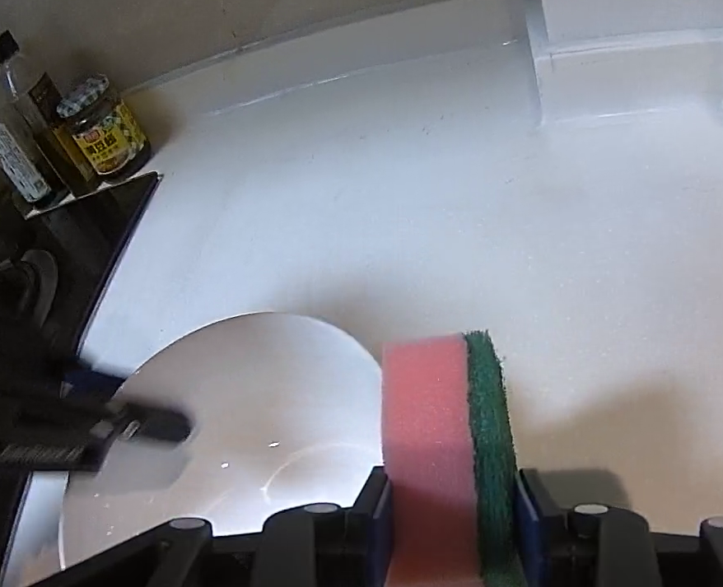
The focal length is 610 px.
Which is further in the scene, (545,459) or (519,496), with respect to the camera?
(545,459)

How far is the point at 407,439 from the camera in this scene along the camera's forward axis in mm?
132

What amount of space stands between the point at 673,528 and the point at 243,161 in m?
0.446

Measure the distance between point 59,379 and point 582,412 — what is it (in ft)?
0.799

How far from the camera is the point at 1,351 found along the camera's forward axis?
0.240 metres

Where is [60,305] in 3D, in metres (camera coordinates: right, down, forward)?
(-0.258, 0.007, 0.479)

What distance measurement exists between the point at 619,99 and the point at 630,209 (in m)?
0.110

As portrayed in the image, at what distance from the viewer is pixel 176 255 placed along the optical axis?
470 millimetres

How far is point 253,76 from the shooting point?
59.3cm

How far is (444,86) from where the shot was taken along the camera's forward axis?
508mm

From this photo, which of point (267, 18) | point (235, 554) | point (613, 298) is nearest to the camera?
point (235, 554)

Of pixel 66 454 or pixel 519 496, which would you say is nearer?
pixel 519 496

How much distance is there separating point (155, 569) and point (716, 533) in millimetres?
84

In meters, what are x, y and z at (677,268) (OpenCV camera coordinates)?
(0.171, -0.016, 0.304)

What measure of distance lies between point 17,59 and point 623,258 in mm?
586

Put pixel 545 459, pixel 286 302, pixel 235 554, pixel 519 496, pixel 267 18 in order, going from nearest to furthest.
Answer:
pixel 235 554 < pixel 519 496 < pixel 545 459 < pixel 286 302 < pixel 267 18

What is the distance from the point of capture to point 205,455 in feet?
0.928

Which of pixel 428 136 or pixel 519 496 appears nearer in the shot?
pixel 519 496

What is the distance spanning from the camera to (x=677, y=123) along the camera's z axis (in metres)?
0.383

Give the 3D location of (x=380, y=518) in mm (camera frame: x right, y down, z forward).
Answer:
(3, 41, 108)

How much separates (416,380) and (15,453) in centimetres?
14.4

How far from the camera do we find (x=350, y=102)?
0.541 meters

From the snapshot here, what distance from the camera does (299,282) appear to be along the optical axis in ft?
1.304
